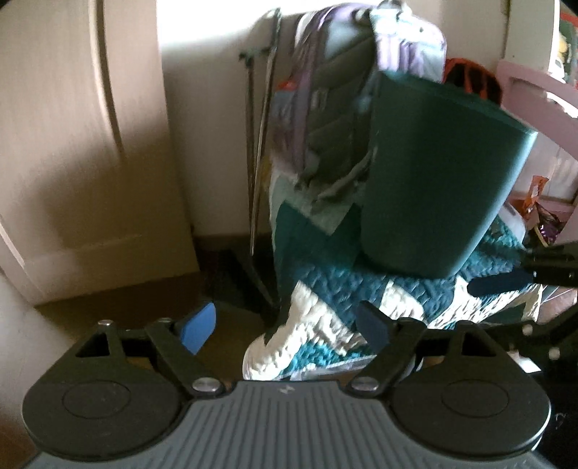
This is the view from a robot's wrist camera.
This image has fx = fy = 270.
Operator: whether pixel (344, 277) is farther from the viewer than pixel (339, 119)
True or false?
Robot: false
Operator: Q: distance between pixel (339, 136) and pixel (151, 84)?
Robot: about 16.7in
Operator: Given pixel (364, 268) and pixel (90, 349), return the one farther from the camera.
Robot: pixel (364, 268)
